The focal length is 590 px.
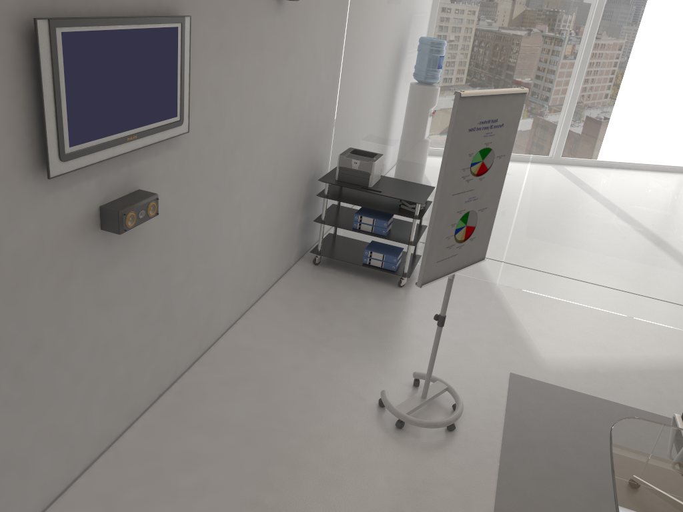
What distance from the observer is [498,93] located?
3.05 m

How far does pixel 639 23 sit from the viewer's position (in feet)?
15.3

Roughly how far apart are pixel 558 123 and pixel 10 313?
4.44m

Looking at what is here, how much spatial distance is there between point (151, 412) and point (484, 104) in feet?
8.57

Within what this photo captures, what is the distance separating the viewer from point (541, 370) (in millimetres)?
4539

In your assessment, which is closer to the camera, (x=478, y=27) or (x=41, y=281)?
(x=41, y=281)

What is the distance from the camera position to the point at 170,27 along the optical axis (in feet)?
9.22

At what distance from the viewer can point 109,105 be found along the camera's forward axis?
8.32 feet

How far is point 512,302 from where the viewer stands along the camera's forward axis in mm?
5512

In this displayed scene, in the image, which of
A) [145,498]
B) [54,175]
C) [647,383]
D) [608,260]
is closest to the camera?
[54,175]

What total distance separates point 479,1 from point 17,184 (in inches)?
160

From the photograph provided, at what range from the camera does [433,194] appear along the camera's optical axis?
5697mm

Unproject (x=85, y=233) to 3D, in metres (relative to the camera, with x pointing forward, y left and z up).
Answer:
(2.67, 1.16, 0.10)

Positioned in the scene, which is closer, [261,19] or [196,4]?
[196,4]

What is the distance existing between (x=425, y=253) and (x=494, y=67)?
266cm

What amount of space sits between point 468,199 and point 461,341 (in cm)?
183

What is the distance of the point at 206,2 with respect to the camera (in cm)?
315

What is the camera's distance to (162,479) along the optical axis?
314 centimetres

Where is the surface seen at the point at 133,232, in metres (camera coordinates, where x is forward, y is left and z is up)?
(3.03, 1.06, 0.12)

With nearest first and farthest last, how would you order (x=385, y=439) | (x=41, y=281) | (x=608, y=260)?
(x=41, y=281) → (x=385, y=439) → (x=608, y=260)

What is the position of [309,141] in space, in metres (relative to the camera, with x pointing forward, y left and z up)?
(5.22, 0.29, 1.02)

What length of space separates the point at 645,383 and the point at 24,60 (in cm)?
457

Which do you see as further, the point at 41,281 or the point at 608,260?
the point at 608,260
